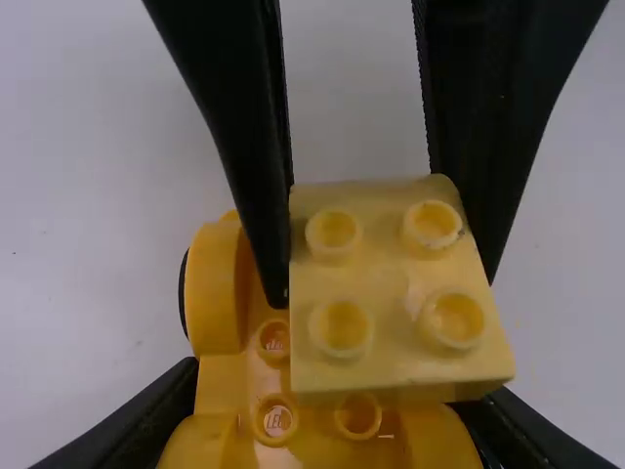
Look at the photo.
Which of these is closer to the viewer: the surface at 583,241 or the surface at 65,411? the surface at 65,411
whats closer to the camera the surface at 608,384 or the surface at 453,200 the surface at 453,200
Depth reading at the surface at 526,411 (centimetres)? roughly 6.4 cm
